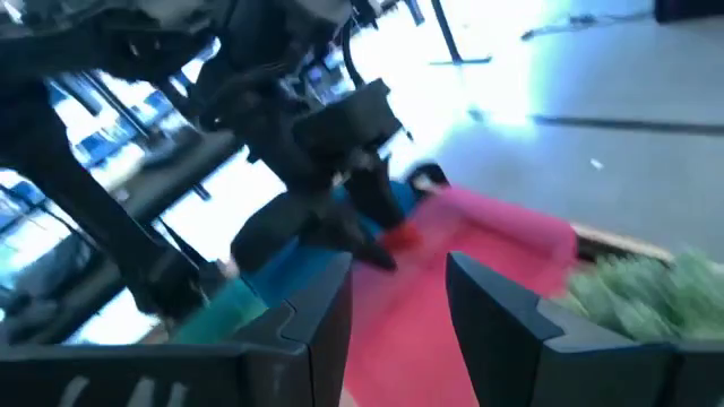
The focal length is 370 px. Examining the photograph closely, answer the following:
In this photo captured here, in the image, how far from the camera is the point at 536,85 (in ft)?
8.00

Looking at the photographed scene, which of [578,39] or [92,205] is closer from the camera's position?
[92,205]

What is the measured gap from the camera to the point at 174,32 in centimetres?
24.0

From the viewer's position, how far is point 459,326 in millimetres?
94

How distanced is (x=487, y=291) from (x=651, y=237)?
1.55 meters

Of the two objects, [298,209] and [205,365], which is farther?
[298,209]

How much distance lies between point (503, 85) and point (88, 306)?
8.790 feet

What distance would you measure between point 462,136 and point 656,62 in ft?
3.65

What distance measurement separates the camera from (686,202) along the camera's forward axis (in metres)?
1.31

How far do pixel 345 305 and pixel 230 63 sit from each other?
8.91 inches

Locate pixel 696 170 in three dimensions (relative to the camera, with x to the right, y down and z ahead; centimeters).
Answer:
(125.7, -13.2, 139.7)

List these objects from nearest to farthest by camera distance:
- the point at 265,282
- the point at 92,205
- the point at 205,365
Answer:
the point at 205,365
the point at 92,205
the point at 265,282

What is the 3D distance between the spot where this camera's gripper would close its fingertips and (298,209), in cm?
15.7

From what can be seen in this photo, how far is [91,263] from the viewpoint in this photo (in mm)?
901

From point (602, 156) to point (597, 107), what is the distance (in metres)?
0.44

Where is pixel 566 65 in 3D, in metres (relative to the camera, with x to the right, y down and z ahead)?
(1.323, -0.939, 2.450)

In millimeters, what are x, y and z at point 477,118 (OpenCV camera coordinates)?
(739, -588, 2496)

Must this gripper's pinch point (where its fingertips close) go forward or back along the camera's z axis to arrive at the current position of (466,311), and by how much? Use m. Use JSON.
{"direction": "back", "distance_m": 0.020}

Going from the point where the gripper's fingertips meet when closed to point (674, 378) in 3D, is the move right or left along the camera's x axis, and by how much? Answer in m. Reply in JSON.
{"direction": "right", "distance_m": 0.020}

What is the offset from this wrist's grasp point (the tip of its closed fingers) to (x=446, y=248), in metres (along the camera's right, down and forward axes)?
(0.093, 0.041, 0.387)

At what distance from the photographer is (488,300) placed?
0.08m

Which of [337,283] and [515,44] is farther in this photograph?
[515,44]

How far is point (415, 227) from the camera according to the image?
481 mm

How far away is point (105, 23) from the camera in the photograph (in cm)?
24.4

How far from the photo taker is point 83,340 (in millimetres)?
802

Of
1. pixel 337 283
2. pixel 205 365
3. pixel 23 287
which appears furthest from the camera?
pixel 23 287

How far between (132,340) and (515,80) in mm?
2703
